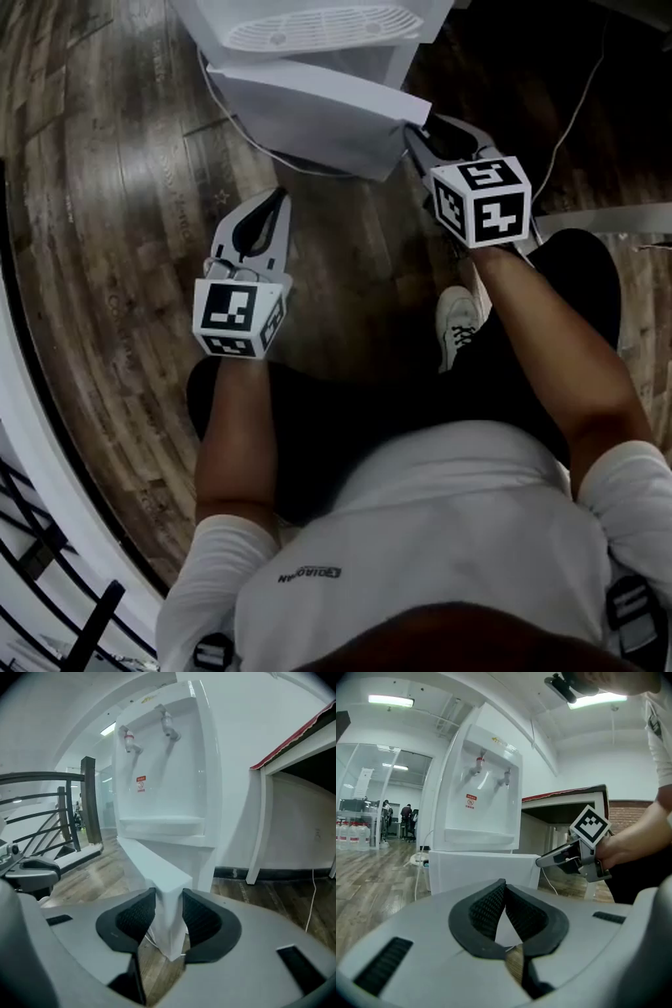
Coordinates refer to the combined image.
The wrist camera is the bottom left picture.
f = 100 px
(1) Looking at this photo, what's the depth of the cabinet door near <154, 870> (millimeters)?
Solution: Approximately 125mm.
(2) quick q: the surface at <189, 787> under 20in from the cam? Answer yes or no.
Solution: Yes.
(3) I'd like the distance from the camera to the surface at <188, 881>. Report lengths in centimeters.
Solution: Approximately 10.8cm.
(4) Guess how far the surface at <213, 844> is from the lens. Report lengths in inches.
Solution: Approximately 7.1in.
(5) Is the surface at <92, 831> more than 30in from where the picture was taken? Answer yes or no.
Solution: Yes.
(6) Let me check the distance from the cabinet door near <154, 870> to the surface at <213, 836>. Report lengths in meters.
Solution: Approximately 0.123m.
